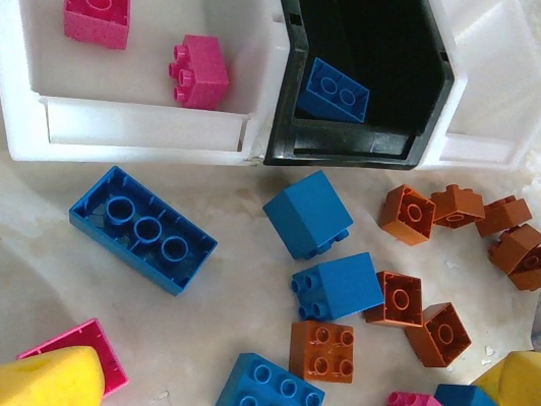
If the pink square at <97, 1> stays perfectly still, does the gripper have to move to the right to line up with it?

No

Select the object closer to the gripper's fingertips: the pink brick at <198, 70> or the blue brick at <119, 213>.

The blue brick

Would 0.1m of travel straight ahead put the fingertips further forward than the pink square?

No

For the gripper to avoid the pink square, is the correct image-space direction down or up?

Down

